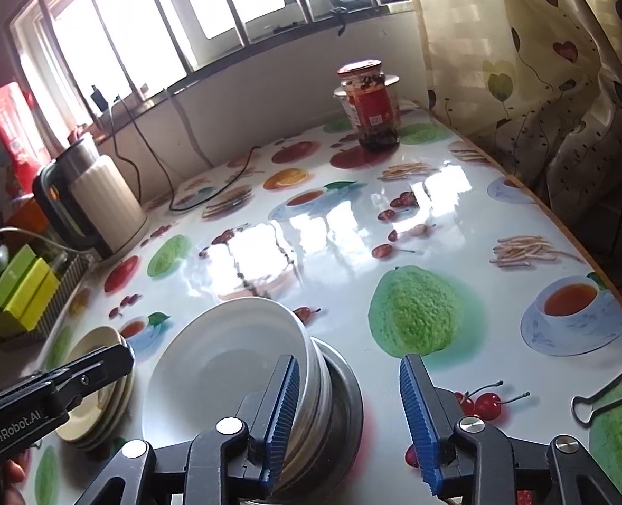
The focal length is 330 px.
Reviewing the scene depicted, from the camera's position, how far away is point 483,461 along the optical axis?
0.05m

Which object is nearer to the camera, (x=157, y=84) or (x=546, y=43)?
(x=546, y=43)

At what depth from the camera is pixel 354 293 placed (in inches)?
10.92

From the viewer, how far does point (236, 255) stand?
391 mm

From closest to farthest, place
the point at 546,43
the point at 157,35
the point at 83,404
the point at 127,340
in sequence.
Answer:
the point at 83,404 < the point at 127,340 < the point at 546,43 < the point at 157,35

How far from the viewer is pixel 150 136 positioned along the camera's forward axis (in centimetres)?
67.6

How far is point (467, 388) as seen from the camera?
0.18 metres

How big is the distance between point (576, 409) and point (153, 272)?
20.26 inches

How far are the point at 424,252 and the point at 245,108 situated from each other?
0.55 m

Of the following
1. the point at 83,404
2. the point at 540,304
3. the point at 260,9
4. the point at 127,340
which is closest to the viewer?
the point at 540,304

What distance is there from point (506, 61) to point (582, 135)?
0.17 metres

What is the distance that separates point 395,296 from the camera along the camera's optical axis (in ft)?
0.85

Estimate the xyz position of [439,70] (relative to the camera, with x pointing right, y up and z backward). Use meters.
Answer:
(0.228, 0.348, -0.505)

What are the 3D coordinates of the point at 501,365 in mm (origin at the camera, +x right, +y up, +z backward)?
(125, -74, -179)

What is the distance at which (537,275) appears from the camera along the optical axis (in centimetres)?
21.5

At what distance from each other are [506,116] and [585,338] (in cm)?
44.6

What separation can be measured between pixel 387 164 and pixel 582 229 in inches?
16.79

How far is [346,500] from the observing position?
15.2cm

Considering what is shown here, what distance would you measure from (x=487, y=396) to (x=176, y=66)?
31.26 inches

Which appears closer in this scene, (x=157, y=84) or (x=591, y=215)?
(x=591, y=215)

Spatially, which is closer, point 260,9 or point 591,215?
point 591,215

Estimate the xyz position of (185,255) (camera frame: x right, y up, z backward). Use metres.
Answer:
(-0.182, -0.001, -0.446)

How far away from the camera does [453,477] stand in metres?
0.06
